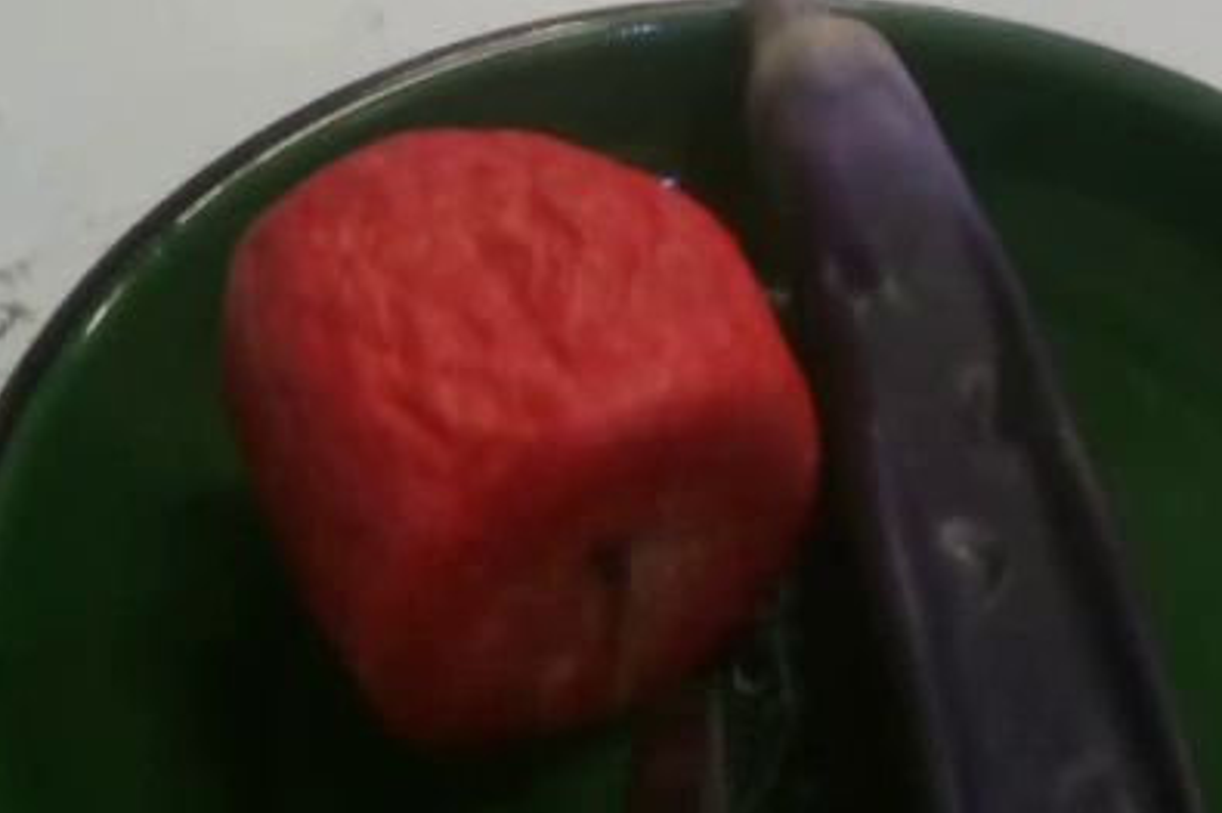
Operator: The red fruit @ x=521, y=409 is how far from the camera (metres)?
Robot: That's 0.203 m.
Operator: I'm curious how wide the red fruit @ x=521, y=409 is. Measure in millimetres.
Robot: 63 mm or so.
